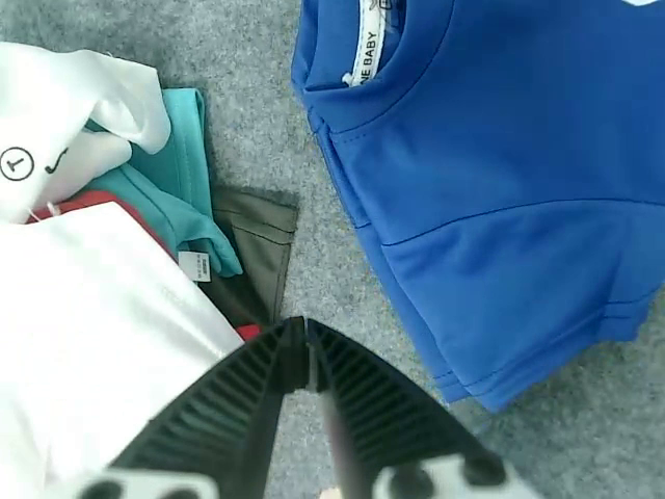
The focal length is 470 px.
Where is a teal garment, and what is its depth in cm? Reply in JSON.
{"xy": [174, 218], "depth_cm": 19.9}
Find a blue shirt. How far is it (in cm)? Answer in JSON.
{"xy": [495, 161], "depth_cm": 21.4}
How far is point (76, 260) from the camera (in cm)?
16.4
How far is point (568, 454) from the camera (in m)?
0.24
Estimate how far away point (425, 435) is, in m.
0.09
